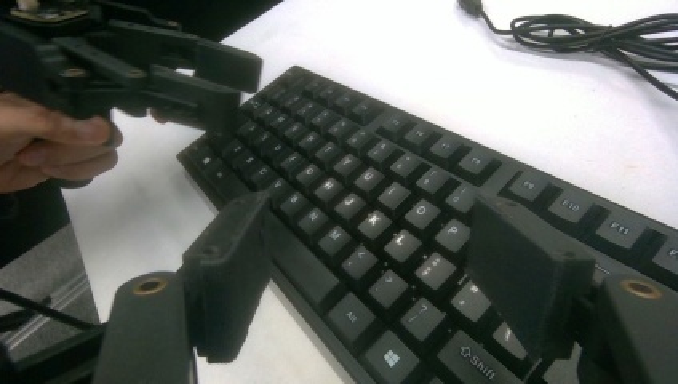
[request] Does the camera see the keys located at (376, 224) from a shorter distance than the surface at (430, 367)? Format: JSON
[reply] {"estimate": false}
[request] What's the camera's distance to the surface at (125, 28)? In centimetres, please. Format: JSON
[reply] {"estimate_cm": 19.7}
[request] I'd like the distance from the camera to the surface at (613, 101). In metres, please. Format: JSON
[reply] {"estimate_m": 0.205}
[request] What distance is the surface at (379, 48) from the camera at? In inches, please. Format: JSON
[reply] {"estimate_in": 12.6}
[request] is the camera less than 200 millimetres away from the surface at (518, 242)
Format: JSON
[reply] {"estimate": true}
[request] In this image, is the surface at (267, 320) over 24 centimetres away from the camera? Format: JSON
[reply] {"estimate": false}
